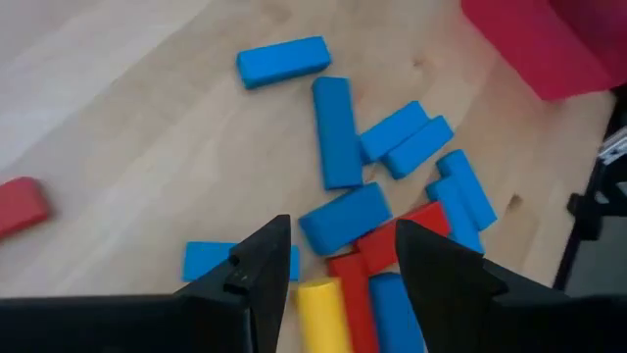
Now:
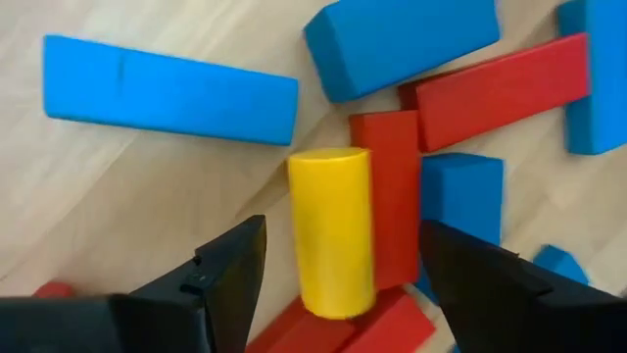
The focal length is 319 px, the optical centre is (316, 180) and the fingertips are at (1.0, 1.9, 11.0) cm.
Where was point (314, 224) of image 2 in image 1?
[314, 327]
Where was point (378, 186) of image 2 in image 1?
[347, 298]
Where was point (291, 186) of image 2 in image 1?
[298, 305]
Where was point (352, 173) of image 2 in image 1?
[332, 292]
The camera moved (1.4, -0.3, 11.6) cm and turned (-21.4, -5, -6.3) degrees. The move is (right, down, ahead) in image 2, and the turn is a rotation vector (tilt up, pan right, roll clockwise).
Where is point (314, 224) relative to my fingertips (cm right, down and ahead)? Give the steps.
Match in image 1: (314, 327)
Lens distortion: small, but there's too little parallax to triangulate reliably
Estimated depth ≈ 11.2 cm
Right of the camera = (x - centre x) * depth / focal length = (314 - 316) * 11.2 / 319 = -0.1 cm
Down from the camera = (y - centre y) * depth / focal length = (224 - 180) * 11.2 / 319 = 1.5 cm
Offset = (right, down, depth) - fingertips = (-0.1, 1.5, 11.2) - (1.0, 1.9, 11.0) = (-1.1, -0.4, 0.2) cm
Between the fingers? yes
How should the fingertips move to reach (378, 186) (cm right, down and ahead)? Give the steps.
Match in image 1: (347, 298)
Lens distortion: small
Corrected for the turn = (347, 298) rotated by (21.4, 5, 6.3) degrees = (367, 179)
Shift in x = 367 - 378 = -11 px
Pixels from centre = 367 - 316 = 51 px
Depth = (focal length * move right - pixels from centre * move ahead) / shift = (319 * 1.4 - 51 * 11.6) / (-11) = (446.6 - 591.6) / (-11) = -145 / (-11) = 13.2 cm
Right of the camera = (x - centre x) * depth / focal length = (378 - 316) * 13.2 / 319 = 2.6 cm
Down from the camera = (y - centre y) * depth / focal length = (186 - 180) * 13.2 / 319 = 0.2 cm
Offset = (right, down, depth) - fingertips = (2.6, 0.2, 13.2) - (1.0, 1.9, 11.0) = (1.6, -1.7, 2.2) cm
Between the fingers? no
